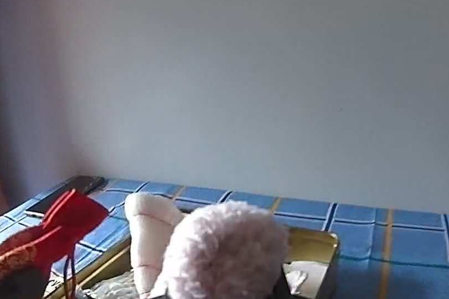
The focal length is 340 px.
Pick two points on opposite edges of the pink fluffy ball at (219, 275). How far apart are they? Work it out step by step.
Actual span: about 3.3 cm
Opposite edges: (165, 251), (267, 296)
Span in the image = sqrt((267 - 165)^2 + (296 - 251)^2) = 111 px
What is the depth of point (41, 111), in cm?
60.3
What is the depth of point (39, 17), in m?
0.514
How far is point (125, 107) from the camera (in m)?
0.525
